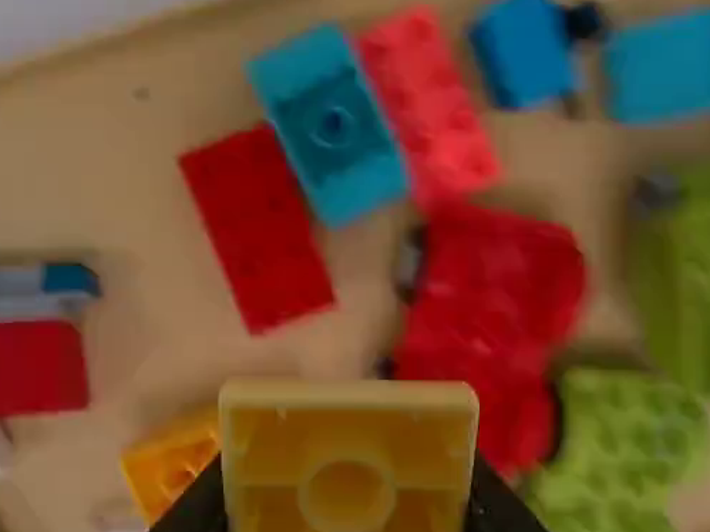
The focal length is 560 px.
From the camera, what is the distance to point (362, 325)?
21.1 cm

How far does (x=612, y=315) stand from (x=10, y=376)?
0.218 meters

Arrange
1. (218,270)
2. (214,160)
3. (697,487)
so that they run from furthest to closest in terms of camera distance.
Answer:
1. (697,487)
2. (218,270)
3. (214,160)

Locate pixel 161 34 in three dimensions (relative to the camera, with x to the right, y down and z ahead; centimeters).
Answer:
(-6.6, -7.8, 18.7)

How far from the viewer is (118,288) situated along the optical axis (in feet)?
0.653

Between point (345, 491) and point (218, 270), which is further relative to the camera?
point (218, 270)

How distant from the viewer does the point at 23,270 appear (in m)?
0.188

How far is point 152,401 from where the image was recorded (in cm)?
20.7

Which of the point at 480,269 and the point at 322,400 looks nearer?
the point at 322,400

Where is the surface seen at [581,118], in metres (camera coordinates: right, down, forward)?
(0.084, -0.055, 0.208)

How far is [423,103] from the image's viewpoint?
189 millimetres

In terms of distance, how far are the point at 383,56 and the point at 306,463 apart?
0.150 m

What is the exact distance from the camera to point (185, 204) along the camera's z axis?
197 mm

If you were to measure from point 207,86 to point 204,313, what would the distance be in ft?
0.266

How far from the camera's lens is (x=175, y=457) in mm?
189

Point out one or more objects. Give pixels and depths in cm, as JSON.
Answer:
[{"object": "red brick", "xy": [258, 226], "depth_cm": 18.2}, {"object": "yellow block", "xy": [347, 454], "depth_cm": 7.1}]

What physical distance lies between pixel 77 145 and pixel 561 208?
0.581ft

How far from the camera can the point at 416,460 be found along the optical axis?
72mm
